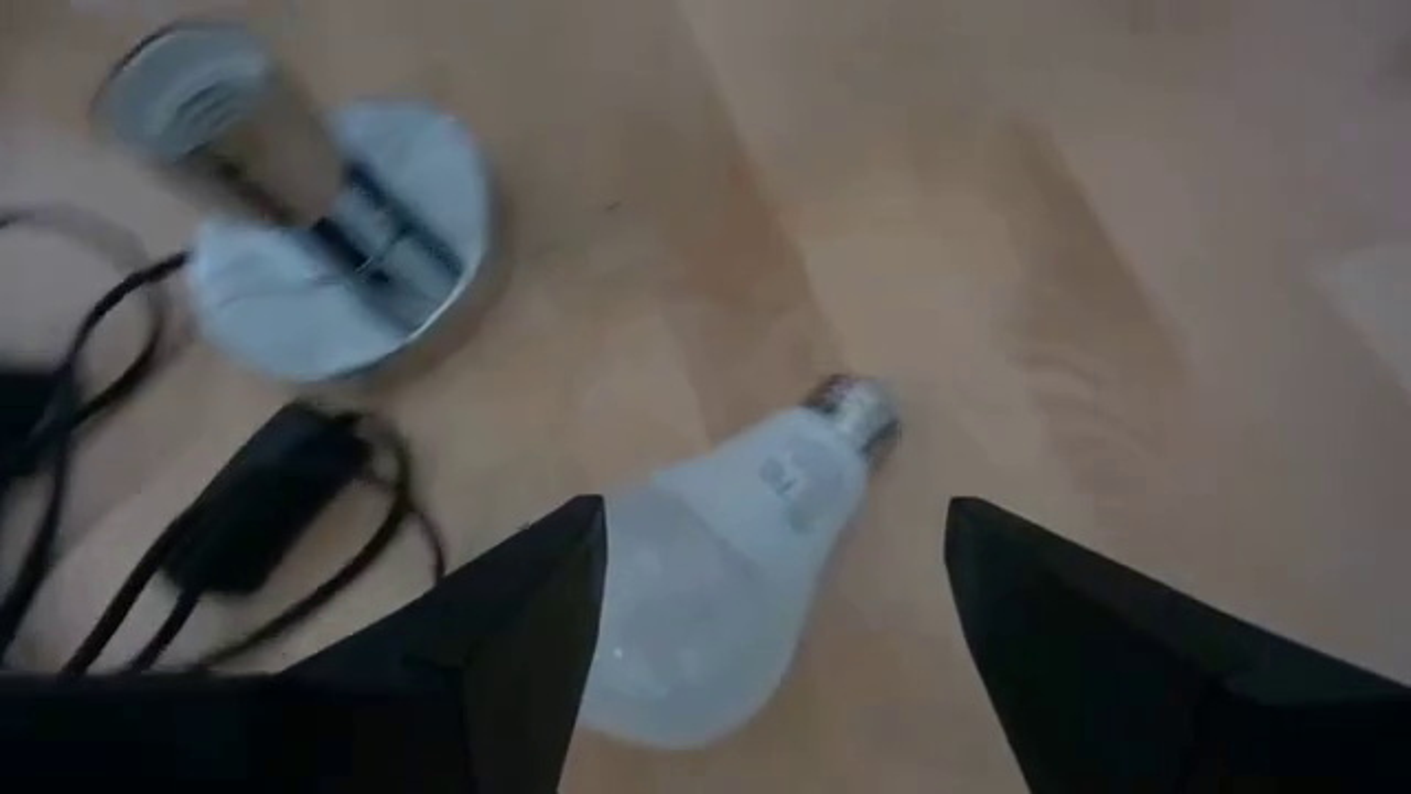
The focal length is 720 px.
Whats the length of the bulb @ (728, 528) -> It's about 7.7 centimetres long.
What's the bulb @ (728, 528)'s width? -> Roughly 4.9 centimetres.
